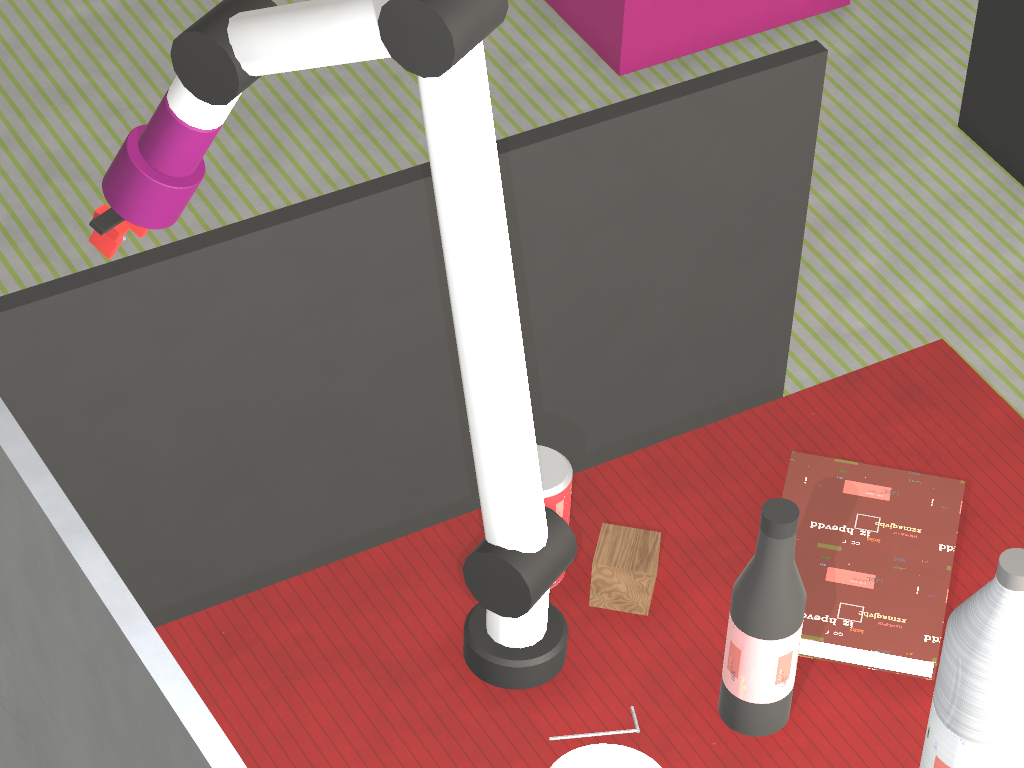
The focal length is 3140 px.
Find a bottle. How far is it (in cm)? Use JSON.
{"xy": [764, 629], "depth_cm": 252.1}
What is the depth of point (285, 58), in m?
2.407
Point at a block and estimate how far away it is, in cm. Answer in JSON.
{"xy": [624, 569], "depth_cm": 267.4}
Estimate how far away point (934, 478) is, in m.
2.817
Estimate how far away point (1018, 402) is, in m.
4.162
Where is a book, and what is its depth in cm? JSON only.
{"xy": [873, 562], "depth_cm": 273.3}
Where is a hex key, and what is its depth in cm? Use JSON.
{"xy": [602, 733], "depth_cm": 259.7}
